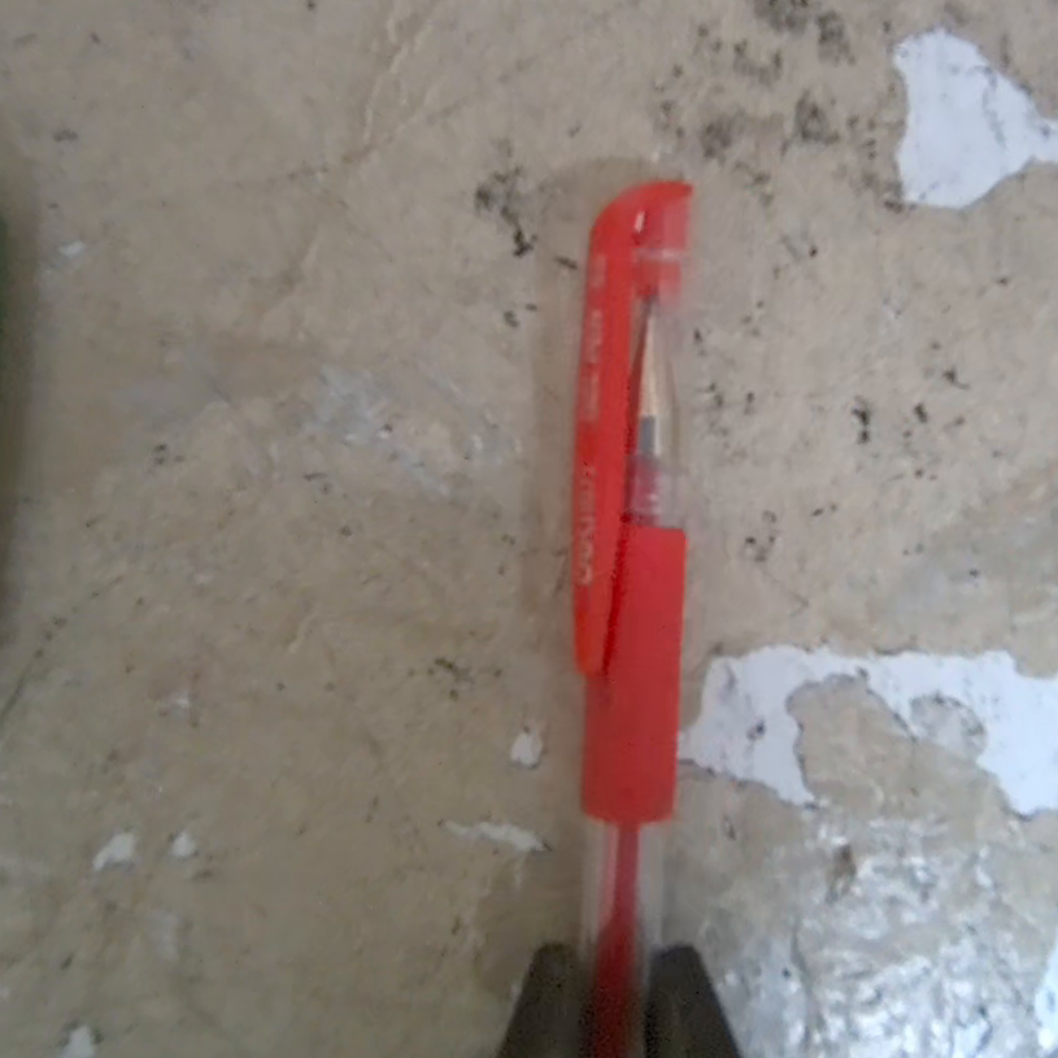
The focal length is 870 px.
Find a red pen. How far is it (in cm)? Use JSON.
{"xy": [632, 547], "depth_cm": 9.2}
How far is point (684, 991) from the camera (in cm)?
8.5
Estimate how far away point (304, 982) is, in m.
0.095
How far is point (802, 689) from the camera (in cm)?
10.1
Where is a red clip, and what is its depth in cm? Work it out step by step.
Position in the image: (640, 229)
Edge pixels: (571, 594), (650, 182)
Apparent span = sqrt((650 - 571)**2 + (594 - 182)**2) = 420 px
Actual span ~ 4.5 cm
Distance from the camera = focal length * actual span / apparent span = 870 * 4.5 / 420 = 9.3 cm
